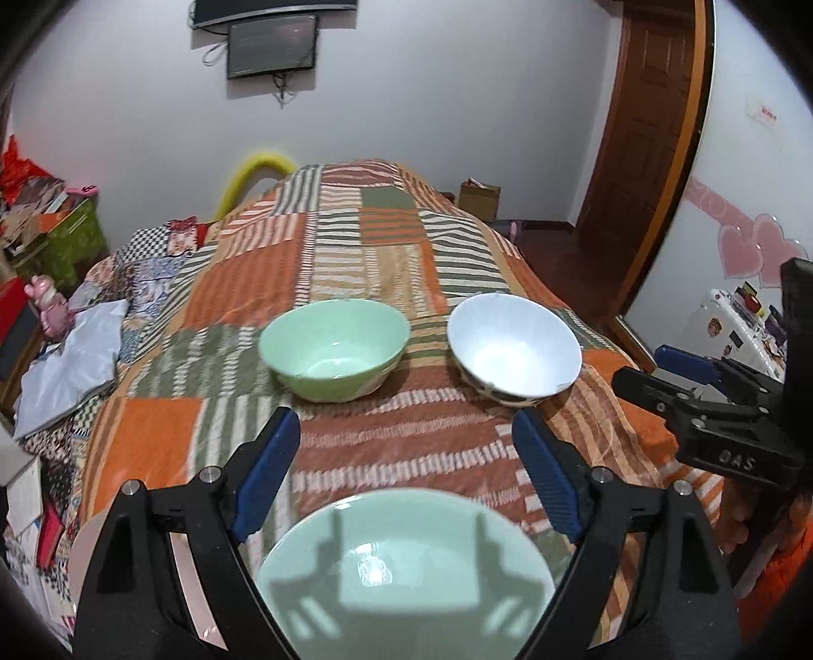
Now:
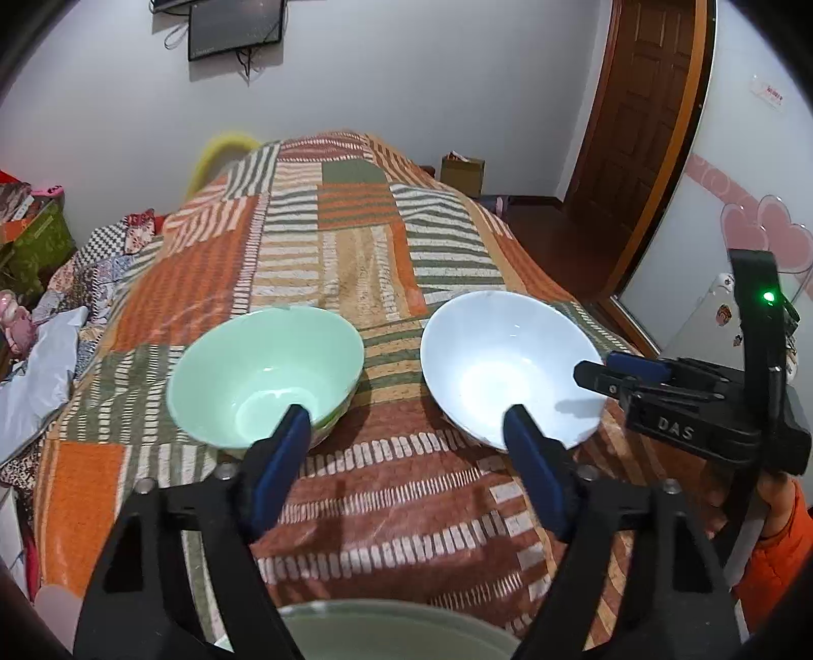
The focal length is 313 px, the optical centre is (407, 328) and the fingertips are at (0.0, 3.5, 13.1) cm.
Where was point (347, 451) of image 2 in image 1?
[394, 397]
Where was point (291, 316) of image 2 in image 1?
[353, 304]
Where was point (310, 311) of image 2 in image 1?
[367, 302]
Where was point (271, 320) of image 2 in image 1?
[336, 307]
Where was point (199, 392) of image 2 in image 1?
[280, 354]
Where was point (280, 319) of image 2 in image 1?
[344, 306]
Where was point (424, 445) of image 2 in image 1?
[448, 395]
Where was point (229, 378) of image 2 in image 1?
[301, 348]
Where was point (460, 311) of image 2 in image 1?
[476, 306]
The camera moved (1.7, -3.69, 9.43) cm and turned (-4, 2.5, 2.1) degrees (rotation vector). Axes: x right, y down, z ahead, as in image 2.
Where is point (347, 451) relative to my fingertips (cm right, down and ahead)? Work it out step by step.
In image 1: (394, 397)
Lens distortion: too large to triangulate
Depth by eye ≈ 19.3 cm
Right of the camera ≈ -4.0 cm
Down from the camera ≈ 8.1 cm
From the fingertips = (right, down, depth) − fingertips = (-4.0, 8.1, 19.3) − (0.0, 3.5, 13.1) = (-4.0, 4.6, 6.2) cm
If I closed now, would that point be between the fingertips? no
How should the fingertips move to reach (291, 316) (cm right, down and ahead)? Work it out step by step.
In image 1: (353, 304)
Lens distortion: too large to triangulate
Depth by eye ≈ 24.7 cm
Right of the camera ≈ -9.6 cm
Down from the camera ≈ -1.0 cm
From the fingertips = (right, down, depth) − fingertips = (-9.6, -1.0, 24.7) − (0.0, 3.5, 13.1) = (-9.6, -4.5, 11.6) cm
If I closed now, would that point be between the fingertips? no
